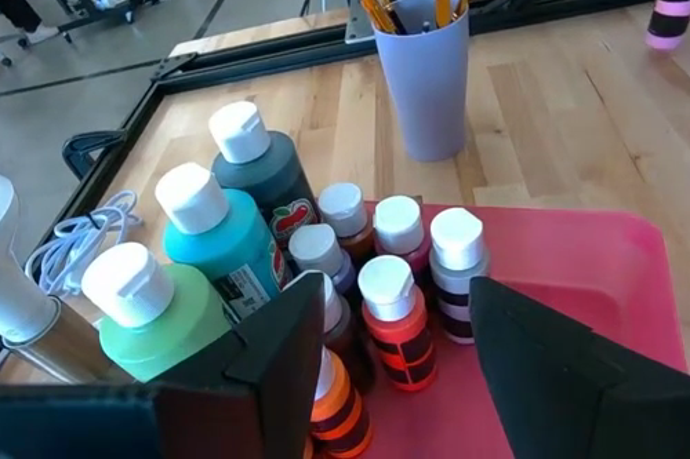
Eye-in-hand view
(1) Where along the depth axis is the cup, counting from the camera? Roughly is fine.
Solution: approximately 34 cm
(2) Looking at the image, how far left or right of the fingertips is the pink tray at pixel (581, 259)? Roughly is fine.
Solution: right: 13 cm
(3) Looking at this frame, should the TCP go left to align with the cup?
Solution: no
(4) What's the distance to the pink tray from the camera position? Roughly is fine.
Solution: approximately 29 cm
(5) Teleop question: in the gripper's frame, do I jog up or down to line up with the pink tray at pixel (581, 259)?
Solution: down
